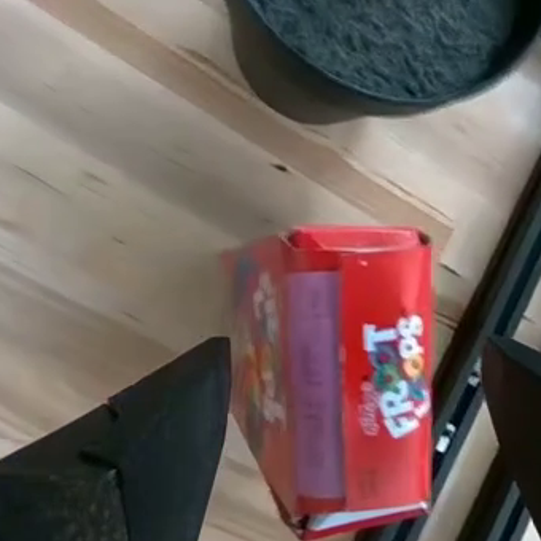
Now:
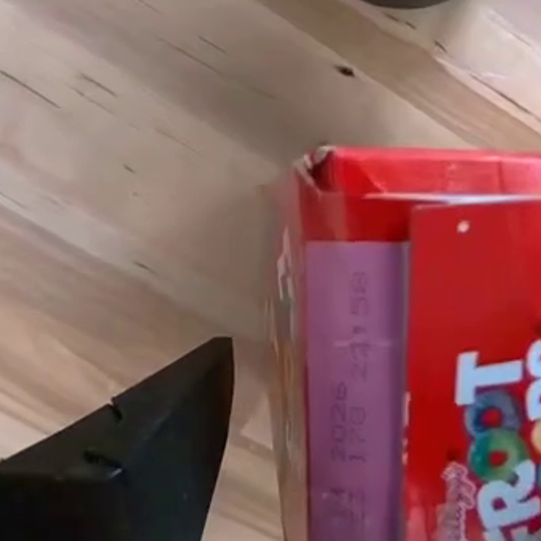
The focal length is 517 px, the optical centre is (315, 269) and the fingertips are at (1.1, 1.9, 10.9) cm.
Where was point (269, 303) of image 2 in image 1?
[241, 328]
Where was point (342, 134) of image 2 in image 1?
[278, 211]
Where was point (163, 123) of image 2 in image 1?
[144, 206]
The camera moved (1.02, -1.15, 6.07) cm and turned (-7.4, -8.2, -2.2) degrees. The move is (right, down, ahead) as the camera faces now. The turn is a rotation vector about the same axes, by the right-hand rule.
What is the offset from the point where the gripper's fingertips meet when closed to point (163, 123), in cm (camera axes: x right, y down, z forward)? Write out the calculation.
In image 1: (144, 206)
Lens distortion: small
With the camera's turn undone = (144, 206) rotated by (7.4, 8.2, 2.2) degrees = (224, 135)
Disparity in x = 224 - 163 = 61 px
Pixels from centre = 224 - 315 = -91 px
Depth = (focal length * move right - pixels from centre * move ahead) / disparity = (517 * 1.02 - (-91) * 6.07) / 61 = (527.34 - (-552.37)) / 61 = 1079.71 / 61 = 17.7 cm
Right of the camera = (x - centre x) * depth / focal length = (163 - 315) * 17.7 / 517 = -5.2 cm
Down from the camera = (y - centre y) * depth / focal length = (123 - 269) * 17.7 / 517 = -5.0 cm
From the fingertips = (right, down, depth) - fingertips = (-5.2, -5.0, 17.7) - (1.1, 1.9, 10.9) = (-6.3, -6.9, 6.8) cm
Would the fingertips close on that exact spot? no
